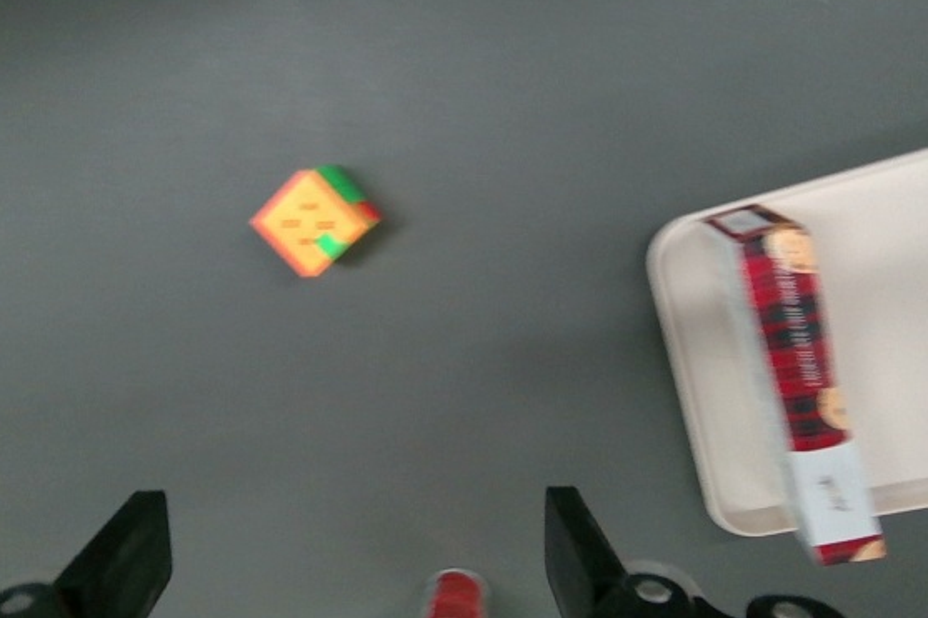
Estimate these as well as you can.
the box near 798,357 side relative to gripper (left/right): right
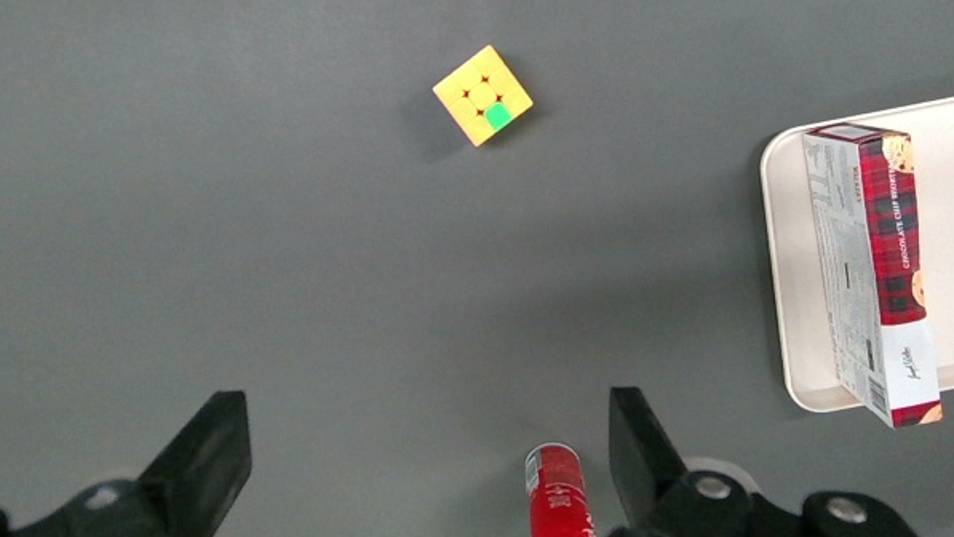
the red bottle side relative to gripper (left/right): right
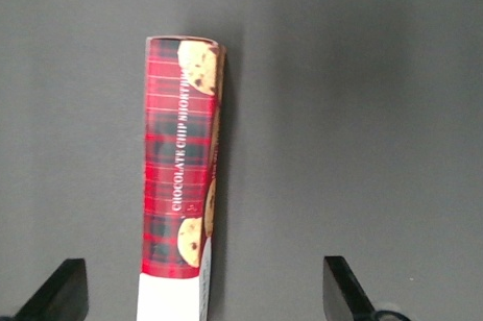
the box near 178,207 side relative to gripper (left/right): left
